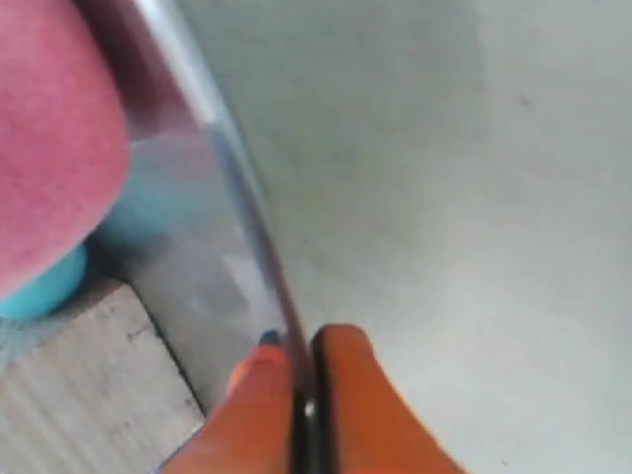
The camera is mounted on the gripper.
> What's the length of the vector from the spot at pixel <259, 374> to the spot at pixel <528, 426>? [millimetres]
97
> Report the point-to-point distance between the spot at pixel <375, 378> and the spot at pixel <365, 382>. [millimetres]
2
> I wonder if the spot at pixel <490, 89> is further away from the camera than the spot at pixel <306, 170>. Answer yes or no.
no
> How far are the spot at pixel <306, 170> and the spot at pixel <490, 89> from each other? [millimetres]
68
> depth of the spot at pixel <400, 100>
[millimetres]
150
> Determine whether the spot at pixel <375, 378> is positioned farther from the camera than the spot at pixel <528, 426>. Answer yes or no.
no
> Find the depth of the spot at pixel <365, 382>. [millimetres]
96
